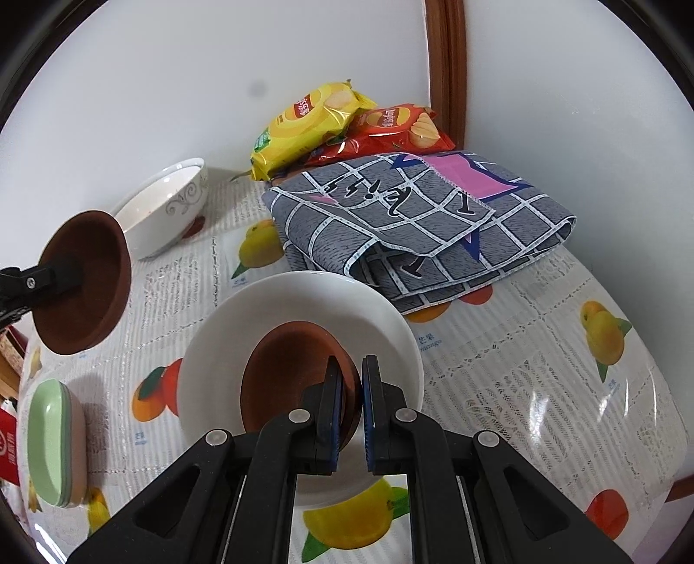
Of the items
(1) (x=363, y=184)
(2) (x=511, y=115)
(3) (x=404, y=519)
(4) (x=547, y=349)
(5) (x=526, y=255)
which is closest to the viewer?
(3) (x=404, y=519)

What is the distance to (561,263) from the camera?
20.9cm

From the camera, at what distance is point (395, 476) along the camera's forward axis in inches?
5.06

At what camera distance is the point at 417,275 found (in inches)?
7.44

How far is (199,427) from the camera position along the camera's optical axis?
0.11 m

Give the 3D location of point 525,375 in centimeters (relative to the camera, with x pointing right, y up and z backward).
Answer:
(12.1, -5.6, -15.4)

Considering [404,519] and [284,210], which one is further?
[284,210]

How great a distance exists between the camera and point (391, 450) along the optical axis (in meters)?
0.07

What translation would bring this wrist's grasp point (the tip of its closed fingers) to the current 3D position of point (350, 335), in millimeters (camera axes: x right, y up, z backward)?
(-2, 15, -20)

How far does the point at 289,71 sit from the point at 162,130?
22.9cm

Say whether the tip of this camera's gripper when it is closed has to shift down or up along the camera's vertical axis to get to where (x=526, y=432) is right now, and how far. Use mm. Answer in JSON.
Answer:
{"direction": "down", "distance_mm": 52}

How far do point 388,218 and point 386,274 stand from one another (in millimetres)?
59

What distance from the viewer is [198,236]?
0.961 ft

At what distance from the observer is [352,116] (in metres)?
0.28

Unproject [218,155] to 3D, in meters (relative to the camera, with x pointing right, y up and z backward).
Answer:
(-0.228, 0.238, -0.369)

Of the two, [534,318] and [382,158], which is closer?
[534,318]

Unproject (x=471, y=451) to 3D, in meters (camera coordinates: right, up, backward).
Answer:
(0.035, -0.046, -0.064)

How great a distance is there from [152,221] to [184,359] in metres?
0.21

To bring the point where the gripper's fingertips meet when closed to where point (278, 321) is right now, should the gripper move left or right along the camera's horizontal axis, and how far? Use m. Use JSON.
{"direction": "left", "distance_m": 0.045}

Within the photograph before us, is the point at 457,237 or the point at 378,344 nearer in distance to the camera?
the point at 378,344

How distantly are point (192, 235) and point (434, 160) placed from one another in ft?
1.01

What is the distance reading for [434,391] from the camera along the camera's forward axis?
158 mm

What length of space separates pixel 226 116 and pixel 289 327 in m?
0.41

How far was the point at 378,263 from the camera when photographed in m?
0.20

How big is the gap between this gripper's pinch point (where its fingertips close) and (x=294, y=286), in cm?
5.9

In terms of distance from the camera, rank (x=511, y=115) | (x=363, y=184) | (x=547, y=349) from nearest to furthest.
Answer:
(x=547, y=349) < (x=363, y=184) < (x=511, y=115)

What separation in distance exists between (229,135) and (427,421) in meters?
0.47
